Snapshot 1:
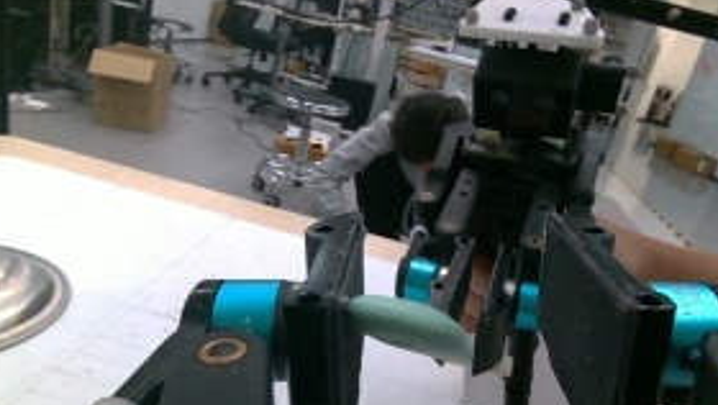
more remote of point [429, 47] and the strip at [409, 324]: Point [429, 47].
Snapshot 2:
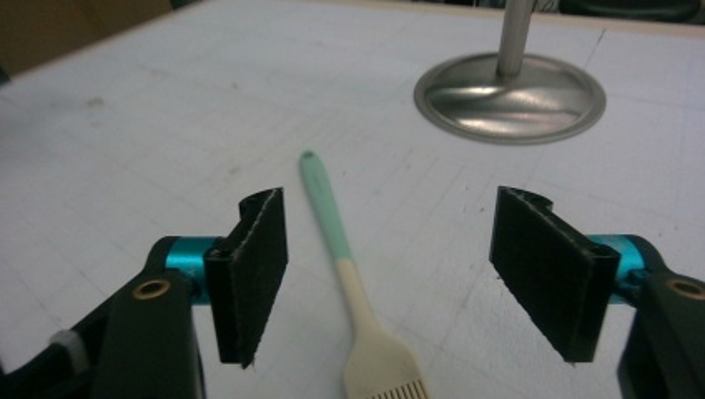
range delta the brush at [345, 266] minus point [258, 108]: -0.14 m.
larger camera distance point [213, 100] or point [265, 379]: Point [213, 100].
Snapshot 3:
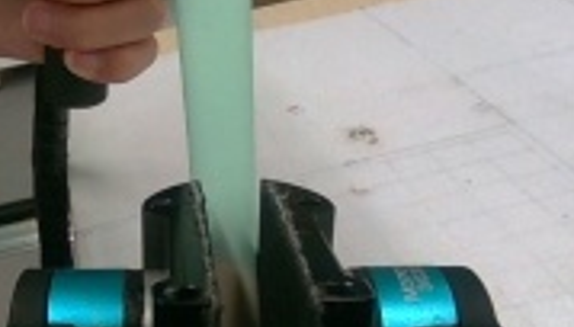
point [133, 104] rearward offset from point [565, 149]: 0.08 m.
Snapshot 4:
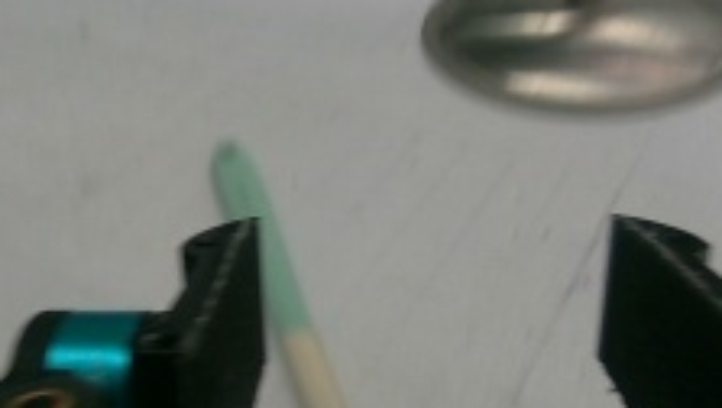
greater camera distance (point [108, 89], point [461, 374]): Point [108, 89].
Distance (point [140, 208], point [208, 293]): 0.19 m.
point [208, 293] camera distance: 0.08 m.
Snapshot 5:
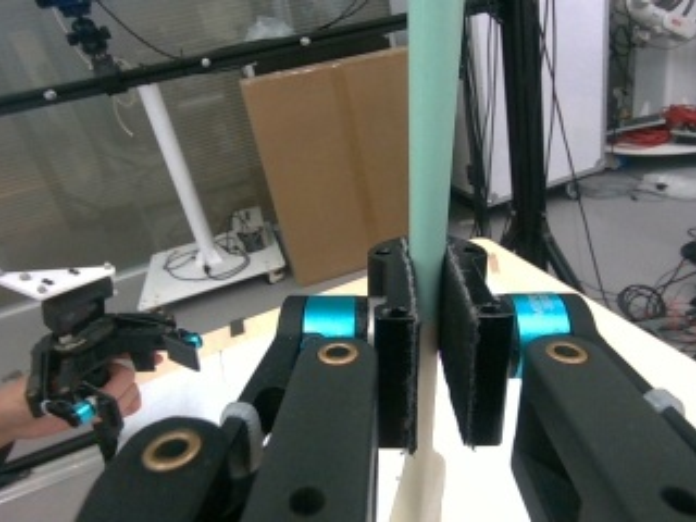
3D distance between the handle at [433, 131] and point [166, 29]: 2.61 m.
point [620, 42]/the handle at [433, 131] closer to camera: The handle at [433, 131].
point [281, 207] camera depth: 2.05 m.
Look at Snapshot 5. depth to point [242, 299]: 2.15 m.
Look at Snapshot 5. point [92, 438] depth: 1.48 m.
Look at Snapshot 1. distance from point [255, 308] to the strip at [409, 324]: 0.03 m.
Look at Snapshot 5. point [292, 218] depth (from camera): 2.07 m.
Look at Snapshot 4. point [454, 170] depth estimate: 0.26 m.
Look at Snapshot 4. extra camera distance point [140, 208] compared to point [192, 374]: 0.19 m.
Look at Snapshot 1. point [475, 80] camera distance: 0.22 m.
